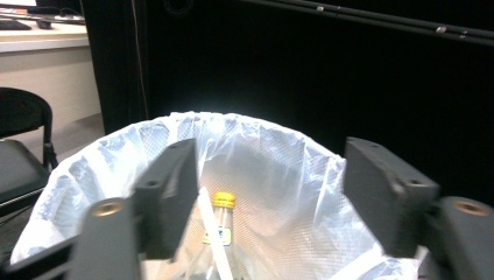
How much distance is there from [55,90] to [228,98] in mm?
937

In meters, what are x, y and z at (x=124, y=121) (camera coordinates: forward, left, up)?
(1.468, 0.711, 0.103)

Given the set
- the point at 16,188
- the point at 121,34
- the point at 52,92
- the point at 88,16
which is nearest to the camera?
the point at 16,188

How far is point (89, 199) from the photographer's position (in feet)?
0.573

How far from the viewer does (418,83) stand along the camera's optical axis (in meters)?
0.918

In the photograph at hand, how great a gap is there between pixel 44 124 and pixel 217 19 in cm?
80.1

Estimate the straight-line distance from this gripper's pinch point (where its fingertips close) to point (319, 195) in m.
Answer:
0.154

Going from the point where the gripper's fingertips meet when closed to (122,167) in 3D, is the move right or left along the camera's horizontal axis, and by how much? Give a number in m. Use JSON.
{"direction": "left", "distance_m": 0.112}

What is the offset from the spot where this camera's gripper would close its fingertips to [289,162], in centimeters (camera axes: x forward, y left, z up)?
(16.1, -3.6, -1.8)

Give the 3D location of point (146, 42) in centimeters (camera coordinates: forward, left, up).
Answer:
(133.7, 53.1, 51.6)

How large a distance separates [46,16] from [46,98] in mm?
490

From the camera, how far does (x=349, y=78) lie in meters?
1.011

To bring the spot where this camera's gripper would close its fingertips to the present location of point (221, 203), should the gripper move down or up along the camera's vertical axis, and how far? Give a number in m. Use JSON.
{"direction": "down", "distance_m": 0.068}

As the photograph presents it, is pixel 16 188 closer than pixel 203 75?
Yes

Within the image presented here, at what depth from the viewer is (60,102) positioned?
138.8 cm

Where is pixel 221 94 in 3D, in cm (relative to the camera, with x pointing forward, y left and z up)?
(130.3, 12.9, 23.5)

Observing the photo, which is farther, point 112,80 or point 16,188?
point 112,80

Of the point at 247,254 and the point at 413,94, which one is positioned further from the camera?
the point at 413,94

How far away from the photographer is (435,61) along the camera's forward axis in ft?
2.862

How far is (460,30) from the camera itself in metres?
0.802

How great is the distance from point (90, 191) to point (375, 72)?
103.6 centimetres

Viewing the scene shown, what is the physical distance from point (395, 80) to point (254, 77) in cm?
58.1

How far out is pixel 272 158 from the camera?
0.924 feet

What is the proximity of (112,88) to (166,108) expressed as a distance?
0.305 m

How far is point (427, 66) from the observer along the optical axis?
0.887 metres

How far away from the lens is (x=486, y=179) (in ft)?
3.096

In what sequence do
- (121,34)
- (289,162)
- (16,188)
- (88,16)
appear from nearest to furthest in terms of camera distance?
(289,162)
(16,188)
(88,16)
(121,34)
